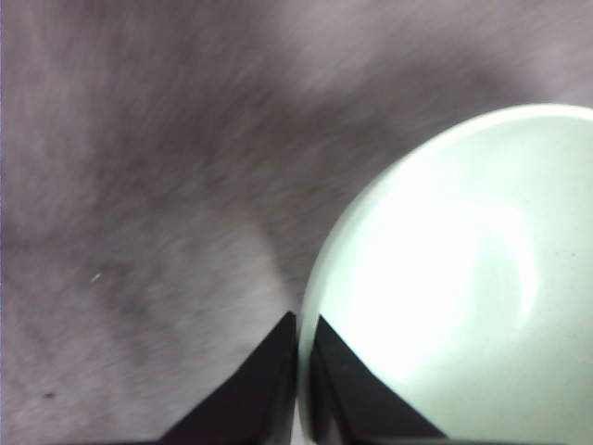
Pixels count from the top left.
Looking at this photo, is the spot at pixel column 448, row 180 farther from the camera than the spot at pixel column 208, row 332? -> No
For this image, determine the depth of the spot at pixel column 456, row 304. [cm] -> Around 16.4 cm
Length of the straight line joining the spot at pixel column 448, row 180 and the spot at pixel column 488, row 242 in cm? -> Around 3.4 cm
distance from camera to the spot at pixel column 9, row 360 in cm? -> Around 16.2 cm
